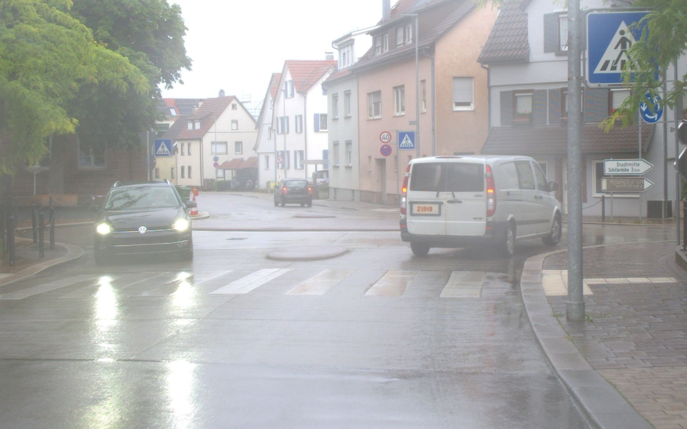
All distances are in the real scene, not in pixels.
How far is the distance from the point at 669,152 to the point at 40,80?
964 inches

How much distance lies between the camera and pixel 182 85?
155 ft

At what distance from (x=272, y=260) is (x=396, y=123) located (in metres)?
40.3

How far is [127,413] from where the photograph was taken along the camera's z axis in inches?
326

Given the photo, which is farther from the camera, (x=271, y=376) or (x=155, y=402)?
(x=271, y=376)

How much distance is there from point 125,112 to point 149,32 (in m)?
3.05

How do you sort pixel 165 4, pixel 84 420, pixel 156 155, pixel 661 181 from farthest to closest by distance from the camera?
1. pixel 156 155
2. pixel 165 4
3. pixel 661 181
4. pixel 84 420

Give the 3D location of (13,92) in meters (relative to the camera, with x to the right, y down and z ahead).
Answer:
(-5.98, -2.20, 22.72)

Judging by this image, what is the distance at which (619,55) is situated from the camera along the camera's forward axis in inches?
512

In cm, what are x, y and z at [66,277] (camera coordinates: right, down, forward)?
(-439, 99, 1987)

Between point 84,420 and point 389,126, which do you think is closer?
point 84,420

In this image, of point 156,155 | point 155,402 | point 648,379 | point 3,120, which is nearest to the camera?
point 155,402

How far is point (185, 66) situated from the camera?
45047mm

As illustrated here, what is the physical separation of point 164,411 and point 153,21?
120ft

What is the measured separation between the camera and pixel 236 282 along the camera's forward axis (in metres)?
17.8

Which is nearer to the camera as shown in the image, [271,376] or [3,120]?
[271,376]

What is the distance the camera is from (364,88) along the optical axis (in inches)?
2699

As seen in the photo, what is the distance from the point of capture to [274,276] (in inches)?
741

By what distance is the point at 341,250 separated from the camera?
917 inches

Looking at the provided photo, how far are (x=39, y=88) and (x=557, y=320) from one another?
43.2 ft

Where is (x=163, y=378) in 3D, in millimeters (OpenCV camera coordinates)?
(-1389, 1262, 9699)

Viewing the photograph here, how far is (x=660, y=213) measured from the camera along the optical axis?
41.7 m

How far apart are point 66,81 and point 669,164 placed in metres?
22.9
